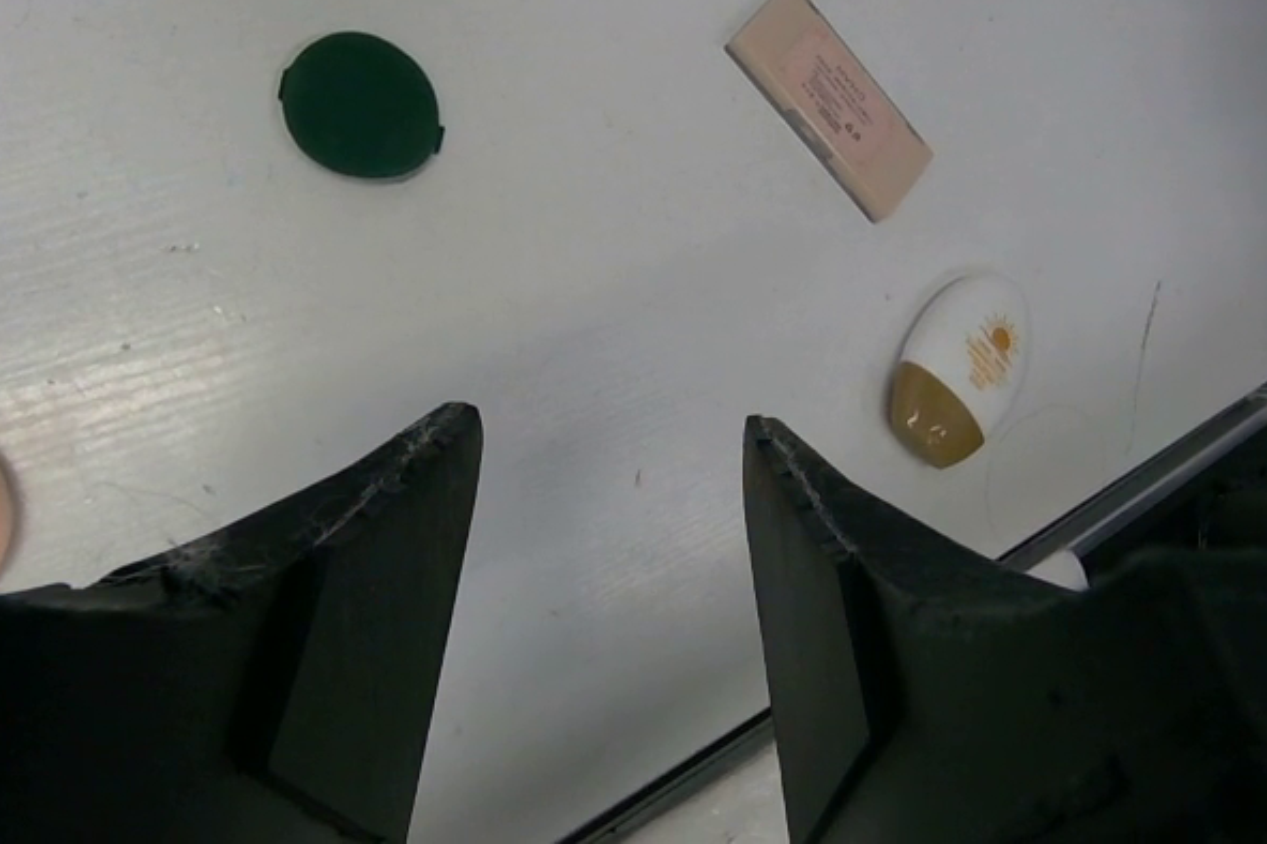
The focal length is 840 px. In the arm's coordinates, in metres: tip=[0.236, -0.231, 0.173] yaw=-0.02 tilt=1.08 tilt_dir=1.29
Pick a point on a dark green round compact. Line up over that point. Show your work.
Dark green round compact: pixel (362, 110)
Going straight down, the gripper lands at: (423, 441)
Offset right in the image: about -0.027 m
Offset up in the image: about 0.112 m
Image right, in the arm's axes = (cos(yaw), sin(yaw)) = (cos(-0.02), sin(-0.02)) = (1.000, -0.020)
Image up, in the arm's axes = (-sin(yaw), cos(yaw)) = (0.020, 1.000)
Move = offset right * image right + offset up * image up = -0.027 * (1.000, -0.020) + 0.112 * (0.020, 1.000) = (-0.025, 0.113) m
Goal = tip + move = (0.236, -0.231) + (-0.025, 0.113) = (0.211, -0.118) m
Distance to move = sqrt((-0.025)^2 + 0.113^2) = 0.116 m
Lined up to begin with (within 0.02 m)? 0.116 >= 0.02, so no
